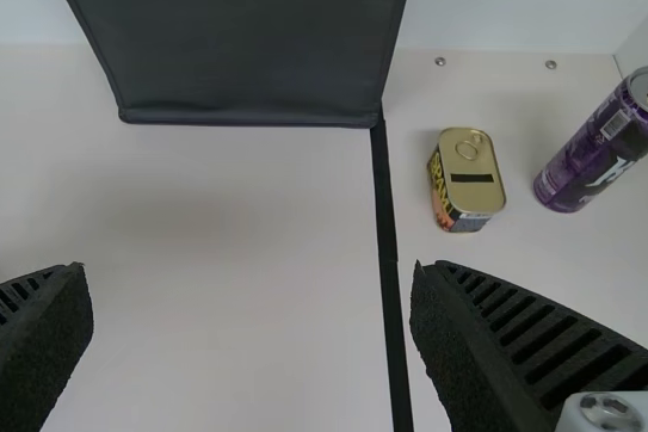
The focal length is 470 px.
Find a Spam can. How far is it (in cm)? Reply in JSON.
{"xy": [466, 179], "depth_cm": 46.4}
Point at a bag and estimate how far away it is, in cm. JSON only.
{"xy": [203, 42], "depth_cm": 44.8}
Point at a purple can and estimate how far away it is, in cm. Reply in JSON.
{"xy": [624, 129], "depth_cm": 37.9}
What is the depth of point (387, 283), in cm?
46.6
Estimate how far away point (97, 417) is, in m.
0.409
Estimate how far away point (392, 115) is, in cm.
55.7
